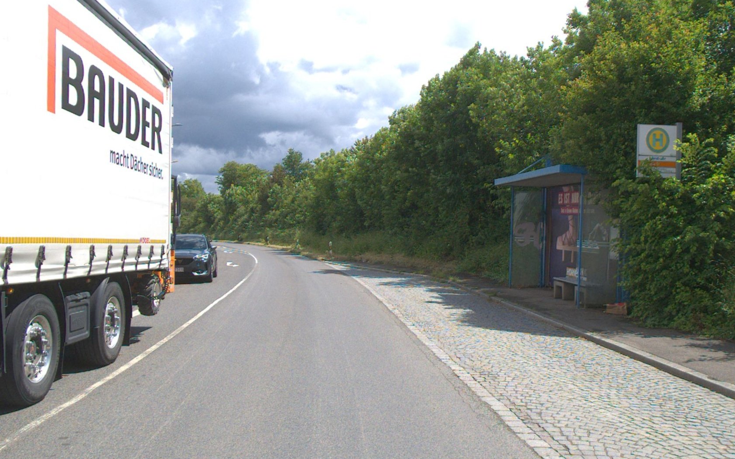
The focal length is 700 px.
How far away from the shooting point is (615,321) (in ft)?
40.8

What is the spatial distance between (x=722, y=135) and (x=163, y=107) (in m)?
9.59

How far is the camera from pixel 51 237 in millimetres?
6394

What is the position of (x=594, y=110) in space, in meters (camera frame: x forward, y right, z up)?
(14.94, 4.81, 2.40)

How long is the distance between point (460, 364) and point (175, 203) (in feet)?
16.7

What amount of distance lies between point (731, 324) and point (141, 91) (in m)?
9.38

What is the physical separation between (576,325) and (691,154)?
346cm

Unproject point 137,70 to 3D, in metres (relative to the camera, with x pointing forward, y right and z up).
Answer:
(8.98, -2.92, 1.92)

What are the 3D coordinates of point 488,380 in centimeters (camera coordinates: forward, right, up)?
(758, 130, -155)

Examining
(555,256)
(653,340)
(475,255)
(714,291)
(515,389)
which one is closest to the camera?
(515,389)

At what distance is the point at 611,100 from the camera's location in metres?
13.5

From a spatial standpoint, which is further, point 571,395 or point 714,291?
point 714,291

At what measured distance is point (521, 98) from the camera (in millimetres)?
22431

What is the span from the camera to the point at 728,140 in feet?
40.7

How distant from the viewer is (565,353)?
31.2 ft

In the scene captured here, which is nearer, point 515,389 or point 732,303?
point 515,389

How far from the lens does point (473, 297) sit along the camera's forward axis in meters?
17.6

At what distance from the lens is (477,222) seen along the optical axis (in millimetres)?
28998

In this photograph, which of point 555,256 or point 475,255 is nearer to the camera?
point 555,256

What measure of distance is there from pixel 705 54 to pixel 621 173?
108 inches

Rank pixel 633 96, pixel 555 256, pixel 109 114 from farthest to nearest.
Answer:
pixel 555 256 > pixel 633 96 > pixel 109 114

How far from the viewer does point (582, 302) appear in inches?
572

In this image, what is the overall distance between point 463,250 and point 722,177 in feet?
58.8
